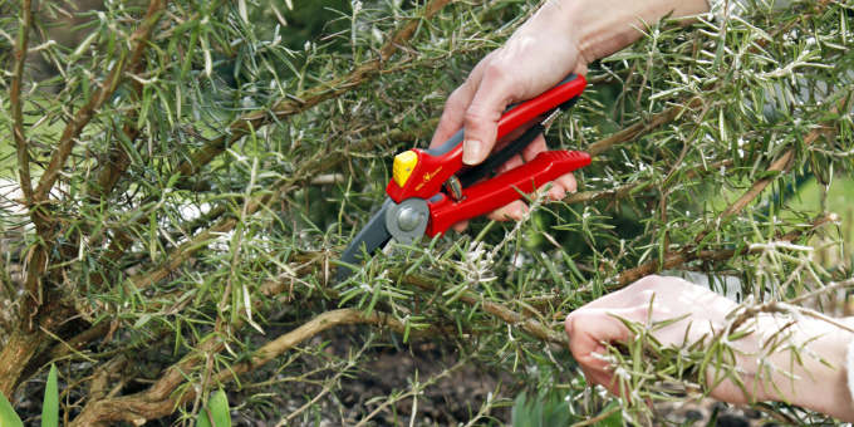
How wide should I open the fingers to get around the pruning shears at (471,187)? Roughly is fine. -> 5 cm
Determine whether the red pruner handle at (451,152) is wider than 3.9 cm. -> no
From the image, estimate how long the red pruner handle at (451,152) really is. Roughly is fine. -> 15 cm
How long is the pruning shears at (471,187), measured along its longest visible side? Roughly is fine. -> 20 cm
